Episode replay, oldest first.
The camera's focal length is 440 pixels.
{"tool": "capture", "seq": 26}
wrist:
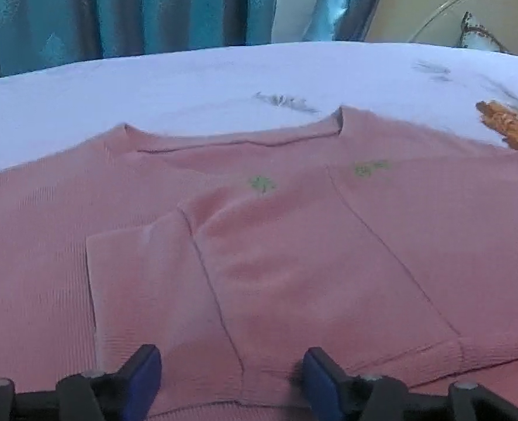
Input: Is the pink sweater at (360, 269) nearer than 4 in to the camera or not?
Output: no
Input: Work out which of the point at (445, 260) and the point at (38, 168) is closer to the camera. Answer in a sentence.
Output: The point at (445, 260) is in front.
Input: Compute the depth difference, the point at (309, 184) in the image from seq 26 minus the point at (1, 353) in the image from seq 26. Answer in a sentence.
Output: My estimate is 4 in.
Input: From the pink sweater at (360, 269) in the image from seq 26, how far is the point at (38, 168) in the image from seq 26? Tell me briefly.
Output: Estimated: 8 in.
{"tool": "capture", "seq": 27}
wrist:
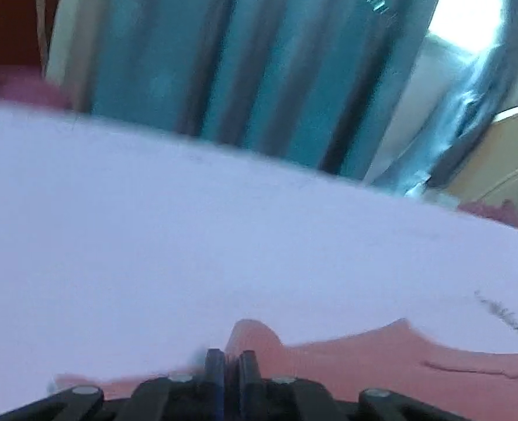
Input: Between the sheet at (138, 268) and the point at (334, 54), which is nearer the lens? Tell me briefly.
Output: Closer: the sheet at (138, 268)
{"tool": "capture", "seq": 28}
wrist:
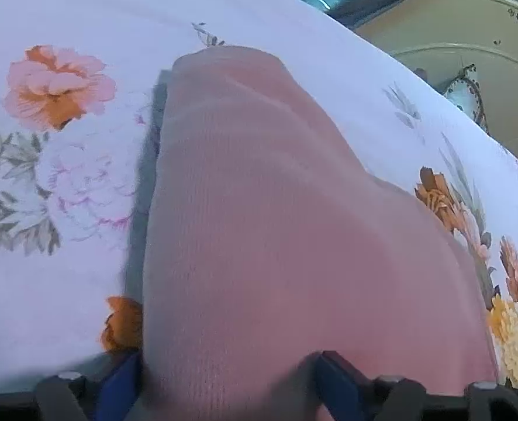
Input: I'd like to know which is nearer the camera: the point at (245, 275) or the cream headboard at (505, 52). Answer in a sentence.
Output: The nearer one is the point at (245, 275).
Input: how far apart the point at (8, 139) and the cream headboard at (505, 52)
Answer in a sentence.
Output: That's roughly 65 in.
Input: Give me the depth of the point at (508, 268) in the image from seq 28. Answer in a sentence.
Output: It's roughly 17 in from the lens.
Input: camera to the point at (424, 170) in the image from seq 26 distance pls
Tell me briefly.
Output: About 11 in from the camera.
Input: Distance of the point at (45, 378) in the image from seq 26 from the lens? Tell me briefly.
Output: Roughly 5 in from the viewpoint.
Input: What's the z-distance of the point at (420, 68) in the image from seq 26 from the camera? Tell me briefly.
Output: Estimated at 19 in.
